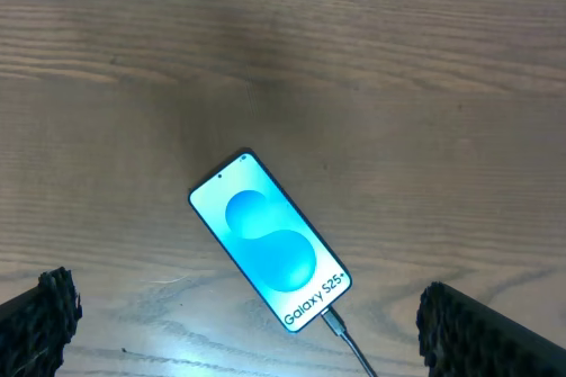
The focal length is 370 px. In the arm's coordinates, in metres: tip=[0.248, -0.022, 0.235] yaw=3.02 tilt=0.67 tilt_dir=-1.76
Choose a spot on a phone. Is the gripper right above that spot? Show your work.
Phone: at (294, 270)
Going straight down, the gripper lands at: (231, 267)
Error right in the image: about 0.057 m
Error up in the image: about -0.002 m
Image right, in the arm's axes = (cos(yaw), sin(yaw)) = (cos(3.02), sin(3.02)) = (-0.993, 0.121)
Image up, in the arm's axes = (-sin(yaw), cos(yaw)) = (-0.121, -0.993)
Move = error right * image right + error up * image up = 0.057 * (-0.993, 0.121) + (-0.002) * (-0.121, -0.993) = (-0.056, 0.009) m
New position = tip + move = (0.248, -0.022) + (-0.056, 0.009) = (0.192, -0.013) m
Length of the move = sqrt((-0.056)^2 + 0.009^2) = 0.057 m
Lined up (within 0.02 m)? 0.057 >= 0.02, so no
